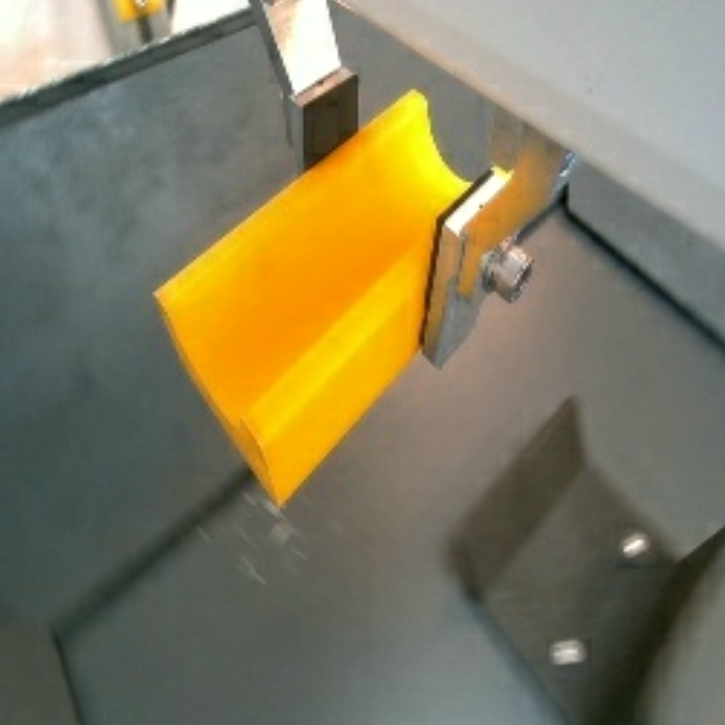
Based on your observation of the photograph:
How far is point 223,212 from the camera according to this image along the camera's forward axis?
298 millimetres

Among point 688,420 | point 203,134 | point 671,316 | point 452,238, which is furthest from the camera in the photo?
point 671,316

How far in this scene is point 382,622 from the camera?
27.3 centimetres

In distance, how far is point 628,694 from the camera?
0.755ft

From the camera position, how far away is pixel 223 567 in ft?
0.927

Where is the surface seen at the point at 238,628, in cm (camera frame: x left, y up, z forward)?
(7.4, -11.9, 26.6)

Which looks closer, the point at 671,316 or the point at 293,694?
the point at 293,694

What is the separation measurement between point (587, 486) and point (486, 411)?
3.10 inches

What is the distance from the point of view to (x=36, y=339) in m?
0.245

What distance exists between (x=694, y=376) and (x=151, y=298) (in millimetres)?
417

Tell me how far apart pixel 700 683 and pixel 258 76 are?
36.2 cm

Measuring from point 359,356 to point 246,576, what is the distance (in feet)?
0.672

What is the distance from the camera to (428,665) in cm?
26.3

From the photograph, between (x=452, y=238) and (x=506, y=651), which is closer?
(x=452, y=238)

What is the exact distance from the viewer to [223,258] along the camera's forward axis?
0.404 ft

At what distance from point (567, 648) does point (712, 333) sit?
0.265 meters

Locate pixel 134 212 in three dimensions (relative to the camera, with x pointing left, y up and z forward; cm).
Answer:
(13.9, 6.9, 27.0)

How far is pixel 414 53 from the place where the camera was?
14.80 inches

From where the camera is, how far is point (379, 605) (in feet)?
0.911

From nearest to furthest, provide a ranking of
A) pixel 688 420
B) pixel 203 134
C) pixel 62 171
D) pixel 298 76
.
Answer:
pixel 298 76 < pixel 62 171 < pixel 203 134 < pixel 688 420

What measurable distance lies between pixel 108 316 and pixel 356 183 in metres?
0.194

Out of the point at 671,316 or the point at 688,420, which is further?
the point at 671,316

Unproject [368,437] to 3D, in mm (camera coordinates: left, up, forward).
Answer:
(-4, -41, 333)
